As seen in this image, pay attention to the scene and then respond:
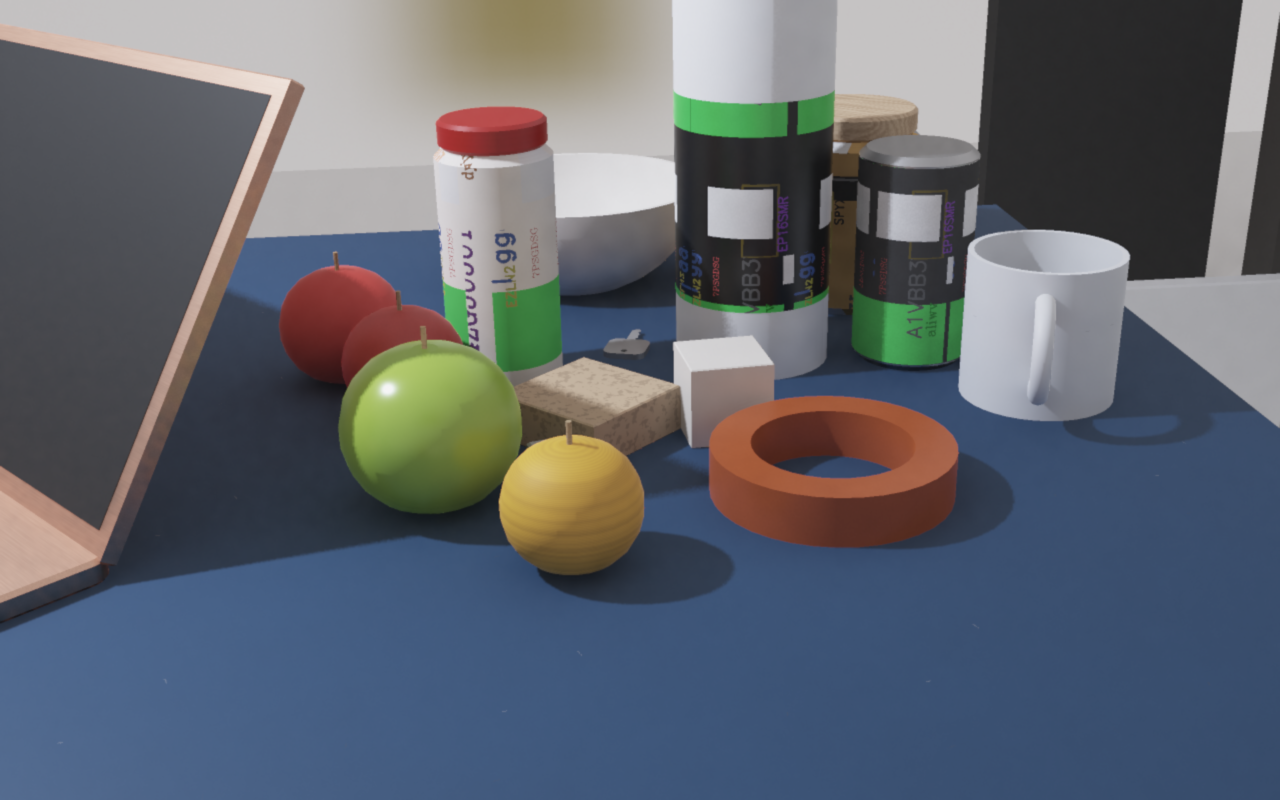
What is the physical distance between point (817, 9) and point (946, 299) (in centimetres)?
17.5

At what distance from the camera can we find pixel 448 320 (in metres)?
0.778

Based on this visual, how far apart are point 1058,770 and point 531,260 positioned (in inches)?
15.53

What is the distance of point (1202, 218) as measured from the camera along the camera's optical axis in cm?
359.5

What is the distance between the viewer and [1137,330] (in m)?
0.861

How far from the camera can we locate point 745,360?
27.96 inches

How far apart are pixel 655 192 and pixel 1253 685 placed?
598mm

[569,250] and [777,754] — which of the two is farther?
[569,250]

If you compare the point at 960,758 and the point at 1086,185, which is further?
the point at 1086,185

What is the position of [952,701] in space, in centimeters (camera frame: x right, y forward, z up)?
(11.2, 51.0, -10.8)

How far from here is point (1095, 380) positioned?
0.735m

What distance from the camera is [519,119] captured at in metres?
0.740

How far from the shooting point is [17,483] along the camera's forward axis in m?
0.652

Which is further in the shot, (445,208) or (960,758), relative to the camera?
(445,208)

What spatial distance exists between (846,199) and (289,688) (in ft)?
1.576

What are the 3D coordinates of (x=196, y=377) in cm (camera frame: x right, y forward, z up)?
(-25.6, 82.1, 1.3)

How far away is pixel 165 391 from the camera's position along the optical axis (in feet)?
1.968
